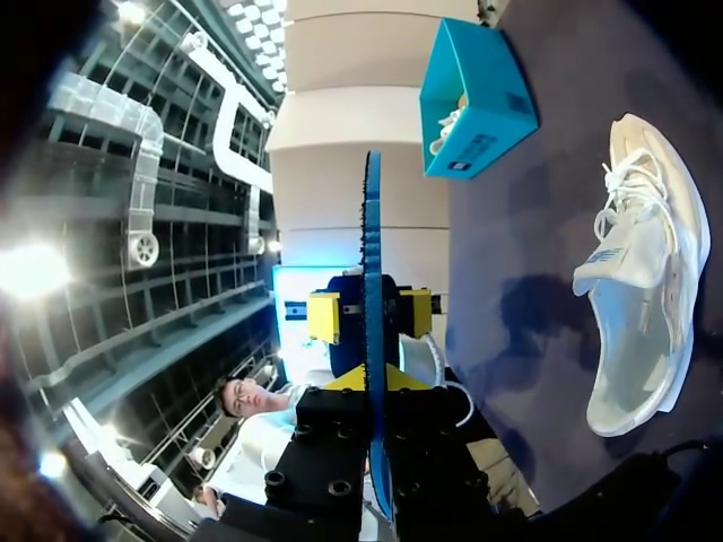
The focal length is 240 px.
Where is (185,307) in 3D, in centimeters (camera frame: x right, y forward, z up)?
(-401.7, 379.0, -62.6)

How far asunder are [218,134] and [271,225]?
346.4 cm

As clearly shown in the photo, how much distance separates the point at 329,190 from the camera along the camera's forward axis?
1.72m

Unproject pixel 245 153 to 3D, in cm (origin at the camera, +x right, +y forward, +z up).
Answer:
(-316.2, 452.5, 301.0)

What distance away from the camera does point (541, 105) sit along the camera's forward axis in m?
0.25

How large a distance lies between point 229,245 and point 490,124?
6.33 m

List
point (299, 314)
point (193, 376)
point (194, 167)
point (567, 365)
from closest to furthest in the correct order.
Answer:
point (299, 314)
point (567, 365)
point (194, 167)
point (193, 376)

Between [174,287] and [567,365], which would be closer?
[567,365]

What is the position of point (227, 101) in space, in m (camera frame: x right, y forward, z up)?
(-2.772, 2.825, 3.283)

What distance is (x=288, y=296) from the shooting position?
1.72m

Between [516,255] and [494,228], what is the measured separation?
0.388 feet

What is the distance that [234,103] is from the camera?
119.59 inches

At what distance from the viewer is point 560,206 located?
273mm

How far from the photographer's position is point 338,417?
0.236ft

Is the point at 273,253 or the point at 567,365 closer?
the point at 567,365

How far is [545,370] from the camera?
306 millimetres

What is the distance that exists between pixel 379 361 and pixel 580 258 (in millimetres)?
327

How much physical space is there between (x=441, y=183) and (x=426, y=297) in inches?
67.89

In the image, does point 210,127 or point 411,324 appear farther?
point 210,127

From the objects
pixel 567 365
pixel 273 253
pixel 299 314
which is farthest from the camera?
pixel 273 253

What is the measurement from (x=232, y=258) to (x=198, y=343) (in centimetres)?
251.4

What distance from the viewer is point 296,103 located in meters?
1.56

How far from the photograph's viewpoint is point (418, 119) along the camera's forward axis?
4.952ft
